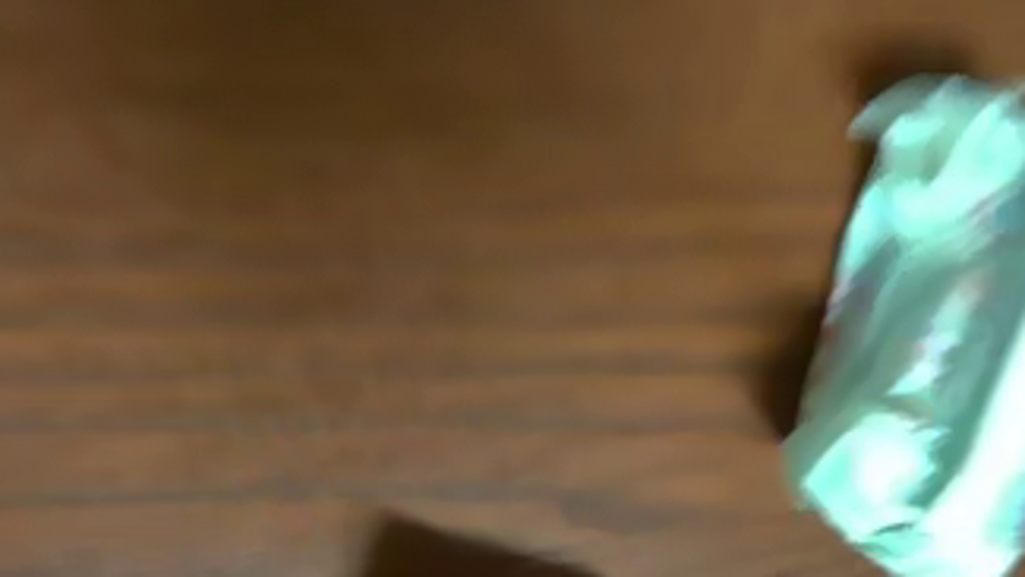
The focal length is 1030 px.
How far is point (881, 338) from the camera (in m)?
0.220
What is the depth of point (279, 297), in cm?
20.7
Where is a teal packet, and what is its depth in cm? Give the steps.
Location: (966, 285)
Opposite edges: (892, 572), (1005, 87)
Span in the image = sqrt((1005 - 892)^2 + (572 - 87)^2) = 498 px
Physical span ≈ 10.9 cm
Distance from the camera = focal length * physical span / span in the image = 1030 * 10.9 / 498 = 22.5 cm
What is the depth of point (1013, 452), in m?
0.214
